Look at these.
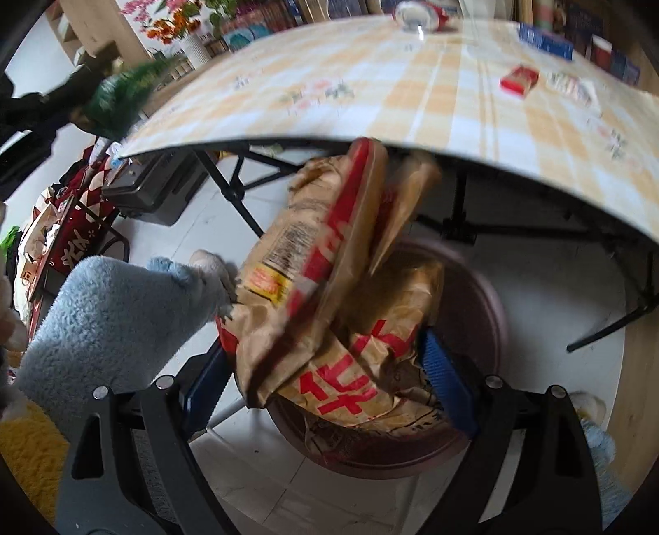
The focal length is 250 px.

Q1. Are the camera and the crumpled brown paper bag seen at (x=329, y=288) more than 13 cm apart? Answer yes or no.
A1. No.

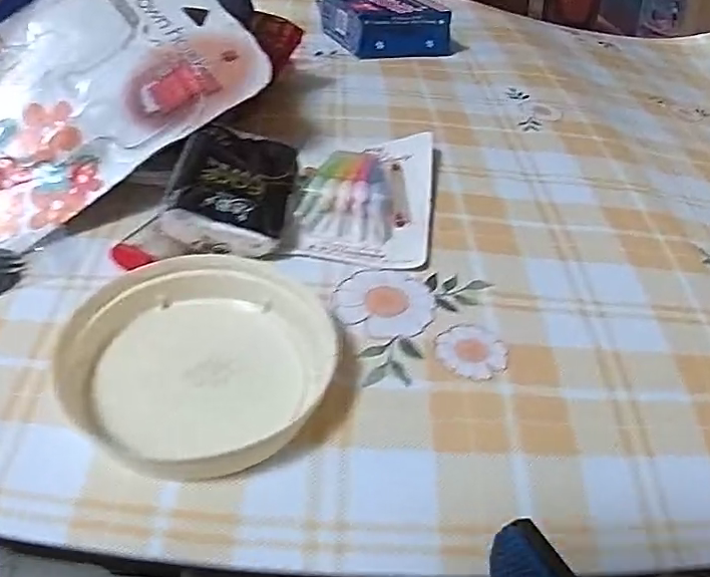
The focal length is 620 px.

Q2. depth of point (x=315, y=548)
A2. Approximately 15.7 cm.

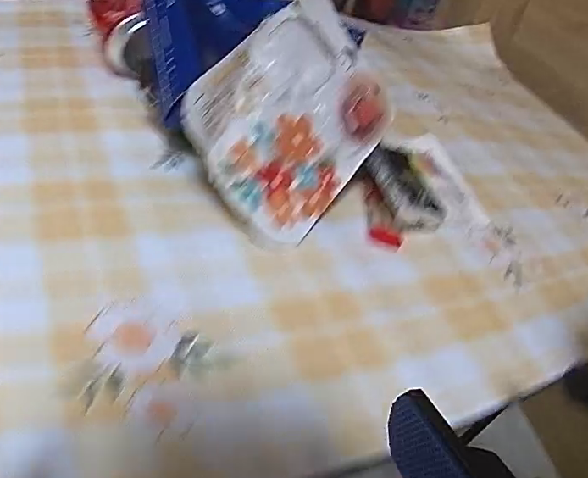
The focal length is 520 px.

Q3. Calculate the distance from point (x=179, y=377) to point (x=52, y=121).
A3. Approximately 21.1 cm.

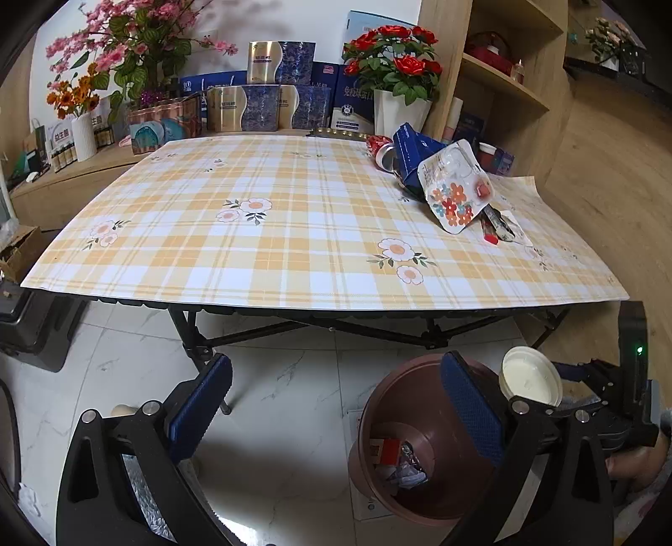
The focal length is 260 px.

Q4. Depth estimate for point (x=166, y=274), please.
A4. Approximately 19.4 cm.

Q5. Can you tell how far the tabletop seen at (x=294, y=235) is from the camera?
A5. Approximately 25.8 cm.

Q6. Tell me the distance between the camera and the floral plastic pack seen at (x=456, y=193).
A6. Approximately 32.4 cm.

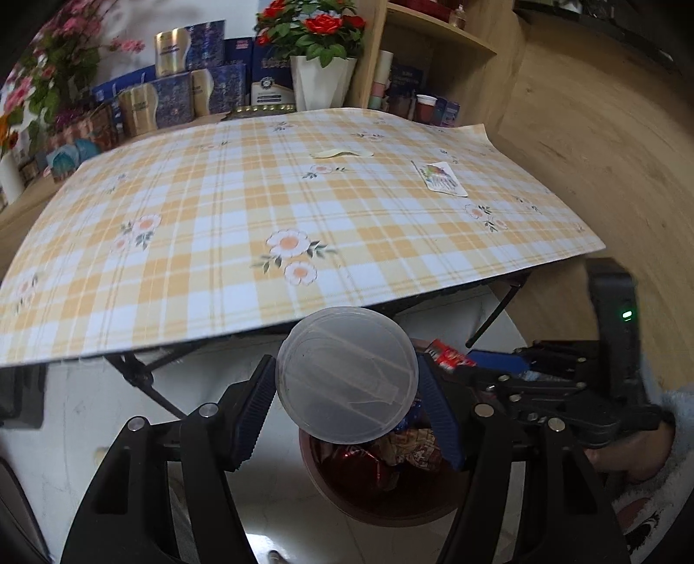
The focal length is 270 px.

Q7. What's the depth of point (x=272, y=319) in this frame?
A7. Approximately 18.4 cm.

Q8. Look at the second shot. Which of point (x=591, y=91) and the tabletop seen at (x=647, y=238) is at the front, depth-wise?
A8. The tabletop seen at (x=647, y=238).

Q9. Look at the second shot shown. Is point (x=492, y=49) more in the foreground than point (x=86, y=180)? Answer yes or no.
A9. No.

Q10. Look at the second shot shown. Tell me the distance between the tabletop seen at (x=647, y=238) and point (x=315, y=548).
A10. Approximately 22.8 cm.

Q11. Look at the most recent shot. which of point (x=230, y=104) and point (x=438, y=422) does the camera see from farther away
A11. Point (x=230, y=104).

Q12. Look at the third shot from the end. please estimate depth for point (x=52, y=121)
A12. Approximately 31.9 cm.

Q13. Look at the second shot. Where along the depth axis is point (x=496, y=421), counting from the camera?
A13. Approximately 19.5 cm.

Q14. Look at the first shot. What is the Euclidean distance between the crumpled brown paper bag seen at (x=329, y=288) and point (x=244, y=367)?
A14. Approximately 4.3 cm.

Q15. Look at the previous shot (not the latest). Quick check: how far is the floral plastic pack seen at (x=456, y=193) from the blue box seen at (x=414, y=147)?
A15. Approximately 9.2 cm.

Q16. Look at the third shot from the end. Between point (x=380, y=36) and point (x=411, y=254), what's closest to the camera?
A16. Point (x=411, y=254).

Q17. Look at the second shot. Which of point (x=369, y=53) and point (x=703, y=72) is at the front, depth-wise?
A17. Point (x=369, y=53).

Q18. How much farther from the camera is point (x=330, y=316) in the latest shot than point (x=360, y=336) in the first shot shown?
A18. 4.3 cm.

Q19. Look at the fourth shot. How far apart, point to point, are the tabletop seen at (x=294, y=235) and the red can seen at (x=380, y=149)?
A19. Approximately 27.3 cm.

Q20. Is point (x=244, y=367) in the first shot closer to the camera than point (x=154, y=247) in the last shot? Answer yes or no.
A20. Yes.

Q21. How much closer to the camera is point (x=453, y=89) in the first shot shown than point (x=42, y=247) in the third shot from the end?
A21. 9.0 cm.

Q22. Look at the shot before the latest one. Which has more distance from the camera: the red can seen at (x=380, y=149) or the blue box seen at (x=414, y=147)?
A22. The red can.

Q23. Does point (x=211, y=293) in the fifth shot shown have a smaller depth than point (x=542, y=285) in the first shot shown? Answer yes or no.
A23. Yes.

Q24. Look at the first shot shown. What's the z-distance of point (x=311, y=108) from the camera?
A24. Approximately 17.2 cm.

